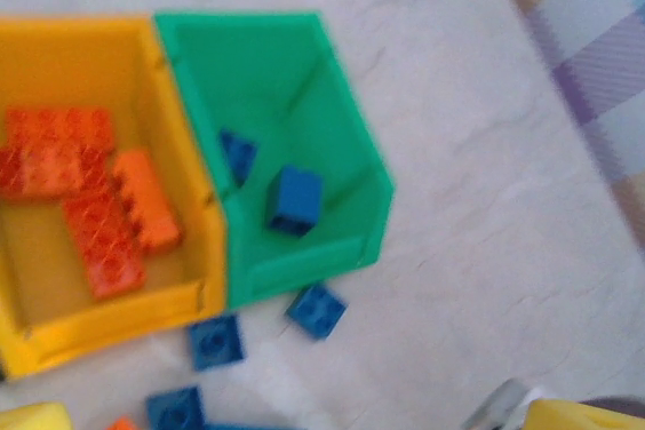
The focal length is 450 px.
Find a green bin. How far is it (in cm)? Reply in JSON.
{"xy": [260, 77], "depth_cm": 34.9}
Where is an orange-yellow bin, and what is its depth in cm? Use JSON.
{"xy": [21, 271], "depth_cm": 26.8}
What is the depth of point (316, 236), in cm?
35.4
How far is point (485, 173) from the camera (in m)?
0.45
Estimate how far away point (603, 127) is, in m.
0.58
